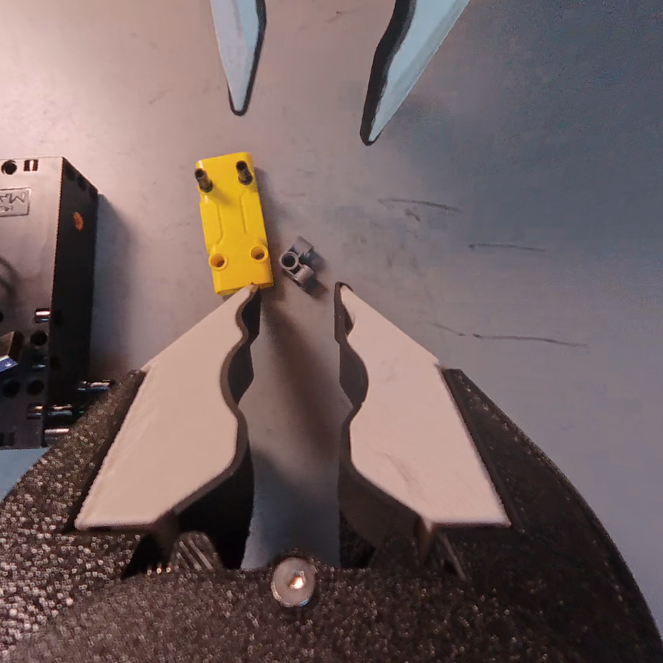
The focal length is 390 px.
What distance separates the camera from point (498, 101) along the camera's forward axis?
177 mm

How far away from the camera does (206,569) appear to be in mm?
55

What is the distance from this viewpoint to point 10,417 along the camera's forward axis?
0.402 ft

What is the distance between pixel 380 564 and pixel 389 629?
0.034 feet

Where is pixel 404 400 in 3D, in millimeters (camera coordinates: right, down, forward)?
(16, 15, 88)

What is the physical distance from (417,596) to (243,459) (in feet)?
0.120

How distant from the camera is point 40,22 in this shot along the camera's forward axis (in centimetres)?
17.7

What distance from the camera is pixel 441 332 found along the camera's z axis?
15.8cm

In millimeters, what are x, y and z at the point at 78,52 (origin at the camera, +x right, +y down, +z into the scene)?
(-118, -129, 175)

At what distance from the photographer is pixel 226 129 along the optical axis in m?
0.171

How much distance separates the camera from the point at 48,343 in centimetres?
12.7

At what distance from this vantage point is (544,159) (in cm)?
17.3

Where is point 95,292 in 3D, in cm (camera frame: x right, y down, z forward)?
(-9.8, -1.6, 15.6)

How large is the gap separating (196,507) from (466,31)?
8.64 inches

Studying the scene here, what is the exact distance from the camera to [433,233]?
16.5 cm
